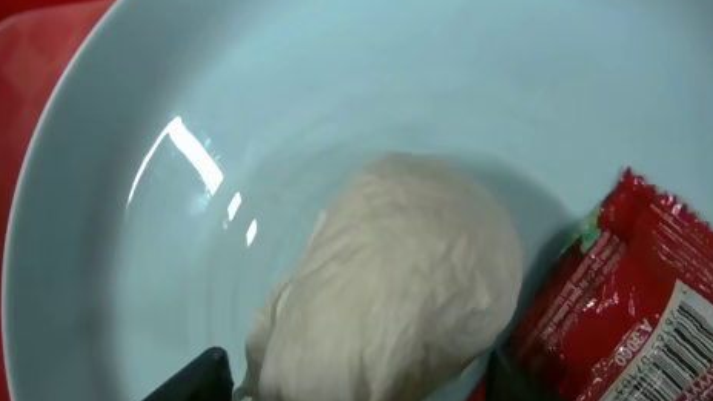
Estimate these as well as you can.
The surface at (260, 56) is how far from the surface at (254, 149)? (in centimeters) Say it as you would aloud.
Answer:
Two centimetres
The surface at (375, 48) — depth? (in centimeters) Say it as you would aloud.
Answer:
Eleven centimetres
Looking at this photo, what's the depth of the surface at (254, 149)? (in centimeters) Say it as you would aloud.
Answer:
Eleven centimetres
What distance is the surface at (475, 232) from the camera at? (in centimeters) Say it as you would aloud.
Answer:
Nine centimetres
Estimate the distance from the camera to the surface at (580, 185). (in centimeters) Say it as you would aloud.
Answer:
Ten centimetres
